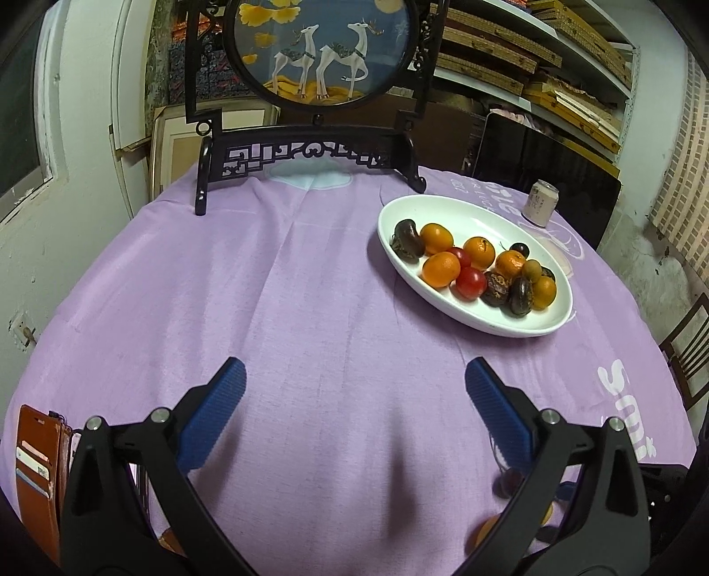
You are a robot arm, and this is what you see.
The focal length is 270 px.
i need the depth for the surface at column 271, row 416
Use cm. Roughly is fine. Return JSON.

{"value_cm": 15}

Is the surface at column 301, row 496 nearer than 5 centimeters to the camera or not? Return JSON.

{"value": false}

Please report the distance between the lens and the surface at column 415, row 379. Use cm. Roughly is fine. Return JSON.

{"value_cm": 19}

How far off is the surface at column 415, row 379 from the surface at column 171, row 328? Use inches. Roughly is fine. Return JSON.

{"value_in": 8}

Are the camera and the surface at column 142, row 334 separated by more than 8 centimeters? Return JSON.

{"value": true}

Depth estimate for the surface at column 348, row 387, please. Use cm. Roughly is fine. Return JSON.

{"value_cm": 18}

